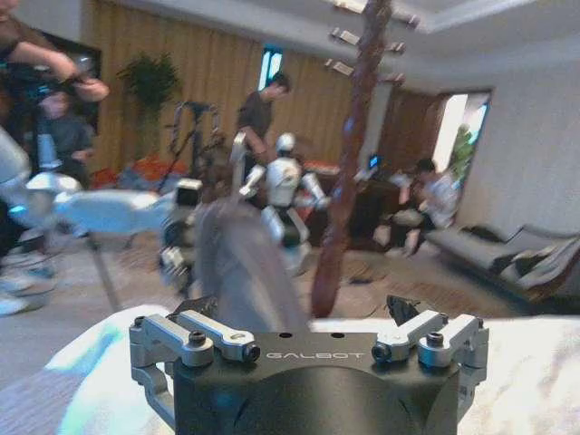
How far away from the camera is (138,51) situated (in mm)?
4443

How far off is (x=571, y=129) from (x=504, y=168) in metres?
0.747

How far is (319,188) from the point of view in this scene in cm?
348.0

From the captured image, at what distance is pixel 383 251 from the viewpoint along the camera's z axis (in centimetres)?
407.9

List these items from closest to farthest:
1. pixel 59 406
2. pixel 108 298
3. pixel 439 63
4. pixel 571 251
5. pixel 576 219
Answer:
pixel 59 406 → pixel 108 298 → pixel 571 251 → pixel 576 219 → pixel 439 63

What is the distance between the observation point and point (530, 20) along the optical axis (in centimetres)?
316.3

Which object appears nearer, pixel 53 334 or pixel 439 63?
pixel 53 334

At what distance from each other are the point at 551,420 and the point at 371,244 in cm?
330.2

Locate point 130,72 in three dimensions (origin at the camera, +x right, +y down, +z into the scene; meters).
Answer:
(-1.835, -1.753, 4.157)

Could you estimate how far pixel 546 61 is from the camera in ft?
11.936

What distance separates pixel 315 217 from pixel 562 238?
7.650 ft

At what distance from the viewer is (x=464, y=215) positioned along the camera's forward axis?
4.474 m

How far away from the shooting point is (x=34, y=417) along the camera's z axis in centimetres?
126.2

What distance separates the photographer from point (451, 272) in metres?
3.816

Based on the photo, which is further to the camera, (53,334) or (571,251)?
(571,251)

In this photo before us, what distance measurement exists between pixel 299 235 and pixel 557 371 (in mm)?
1924

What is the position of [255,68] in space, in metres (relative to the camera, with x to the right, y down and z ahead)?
(-0.432, -2.159, 5.021)

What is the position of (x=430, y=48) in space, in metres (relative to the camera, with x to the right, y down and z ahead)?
(1.850, -2.204, 4.506)

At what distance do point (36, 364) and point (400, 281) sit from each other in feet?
9.126

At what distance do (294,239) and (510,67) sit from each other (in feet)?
11.111

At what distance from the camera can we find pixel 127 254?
2795 millimetres

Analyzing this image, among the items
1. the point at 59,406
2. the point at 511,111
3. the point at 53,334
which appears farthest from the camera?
the point at 511,111

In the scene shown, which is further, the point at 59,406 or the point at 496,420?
the point at 59,406
